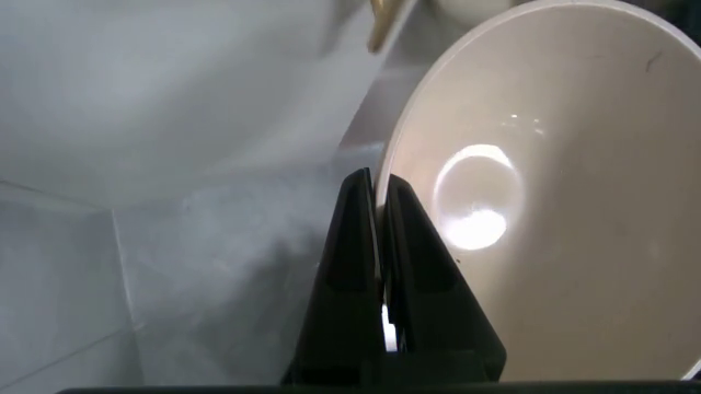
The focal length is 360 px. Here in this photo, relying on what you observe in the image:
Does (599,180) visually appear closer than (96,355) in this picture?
Yes

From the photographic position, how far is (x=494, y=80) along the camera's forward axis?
0.139 m

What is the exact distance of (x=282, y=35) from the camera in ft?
0.795

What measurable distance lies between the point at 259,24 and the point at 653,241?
0.770 feet

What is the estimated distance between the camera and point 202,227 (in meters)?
0.701

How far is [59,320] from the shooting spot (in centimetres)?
47.6

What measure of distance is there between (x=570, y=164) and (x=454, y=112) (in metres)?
0.065

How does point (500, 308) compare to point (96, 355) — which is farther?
point (96, 355)

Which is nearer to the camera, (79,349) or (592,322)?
(592,322)

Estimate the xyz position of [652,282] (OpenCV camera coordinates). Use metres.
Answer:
(0.123, 0.033, 0.144)

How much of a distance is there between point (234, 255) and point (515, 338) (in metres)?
0.635

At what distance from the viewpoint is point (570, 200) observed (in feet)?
0.541

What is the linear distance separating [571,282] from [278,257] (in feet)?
2.048

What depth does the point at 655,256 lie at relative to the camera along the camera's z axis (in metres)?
0.145

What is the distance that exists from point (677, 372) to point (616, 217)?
61 millimetres

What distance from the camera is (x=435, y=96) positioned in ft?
0.418

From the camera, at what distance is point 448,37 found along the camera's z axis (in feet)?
1.347

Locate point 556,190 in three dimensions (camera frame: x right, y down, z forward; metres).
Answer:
(0.097, -0.005, 0.166)

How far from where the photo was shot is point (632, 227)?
5.98 inches

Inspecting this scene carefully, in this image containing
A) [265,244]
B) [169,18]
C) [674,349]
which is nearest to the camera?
[674,349]

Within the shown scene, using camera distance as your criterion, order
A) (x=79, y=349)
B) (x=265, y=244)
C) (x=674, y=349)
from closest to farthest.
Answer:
(x=674, y=349), (x=79, y=349), (x=265, y=244)

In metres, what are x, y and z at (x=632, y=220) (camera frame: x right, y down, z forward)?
(0.121, 0.008, 0.152)

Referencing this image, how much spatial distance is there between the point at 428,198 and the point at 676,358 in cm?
10.7
